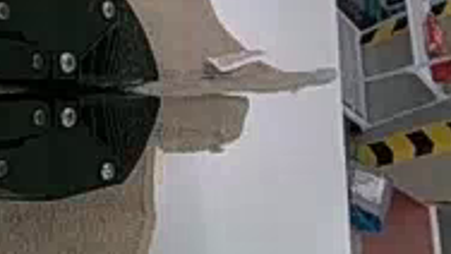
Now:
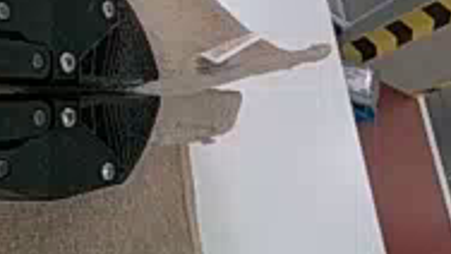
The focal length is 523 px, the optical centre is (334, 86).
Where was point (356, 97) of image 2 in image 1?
[364, 204]
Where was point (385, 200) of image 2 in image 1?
out of view
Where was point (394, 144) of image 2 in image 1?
out of view
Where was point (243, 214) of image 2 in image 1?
out of view
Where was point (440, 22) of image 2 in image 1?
out of view
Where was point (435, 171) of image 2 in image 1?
out of view
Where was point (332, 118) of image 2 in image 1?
out of view
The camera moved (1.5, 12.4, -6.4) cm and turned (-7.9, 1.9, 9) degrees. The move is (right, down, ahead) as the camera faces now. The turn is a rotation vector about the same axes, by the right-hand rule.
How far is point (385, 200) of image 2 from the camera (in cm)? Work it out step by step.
Same point in image 1: out of view, so can't triangulate
Estimated depth: about 239.4 cm
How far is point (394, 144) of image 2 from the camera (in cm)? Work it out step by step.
Same point in image 1: out of view, so can't triangulate
Estimated depth: about 269.1 cm
